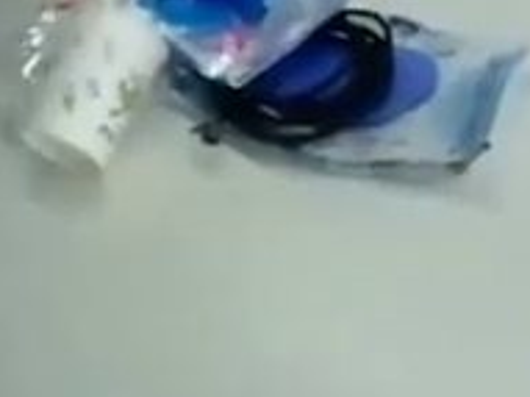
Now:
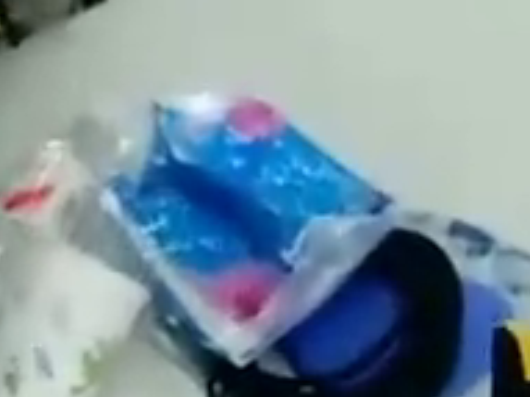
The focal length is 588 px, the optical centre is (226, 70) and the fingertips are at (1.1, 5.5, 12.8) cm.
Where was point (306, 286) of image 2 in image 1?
[279, 32]
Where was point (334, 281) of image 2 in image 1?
[301, 33]
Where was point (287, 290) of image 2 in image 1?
[265, 33]
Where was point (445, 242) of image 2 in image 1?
[385, 29]
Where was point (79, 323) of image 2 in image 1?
[119, 59]
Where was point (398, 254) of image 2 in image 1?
[348, 26]
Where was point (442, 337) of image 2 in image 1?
[380, 71]
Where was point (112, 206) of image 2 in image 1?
[135, 8]
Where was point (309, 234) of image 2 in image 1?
out of view
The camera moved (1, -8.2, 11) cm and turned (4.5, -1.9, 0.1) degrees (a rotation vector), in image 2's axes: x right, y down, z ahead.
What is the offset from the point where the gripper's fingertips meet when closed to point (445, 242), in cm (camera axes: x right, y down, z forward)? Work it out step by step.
Same point in image 1: (385, 29)
Lens distortion: too large to triangulate
Estimated depth ≈ 26.1 cm
Right of the camera ≈ 10.6 cm
Down from the camera ≈ 8.3 cm
From the fingertips = (right, down, depth) − fingertips = (10.6, 8.3, 26.1) − (1.1, 5.5, 12.8) = (9.5, 2.8, 13.3) cm
Is that point where the fingertips would close? no
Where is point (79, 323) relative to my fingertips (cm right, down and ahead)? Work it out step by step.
Same point in image 1: (119, 59)
Lens distortion: too large to triangulate
Estimated depth ≈ 21.2 cm
Right of the camera ≈ -5.8 cm
Down from the camera ≈ 10.0 cm
From the fingertips = (right, down, depth) − fingertips = (-5.8, 10.0, 21.2) − (1.1, 5.5, 12.8) = (-6.9, 4.5, 8.4) cm
Is that point where the fingertips would close? no
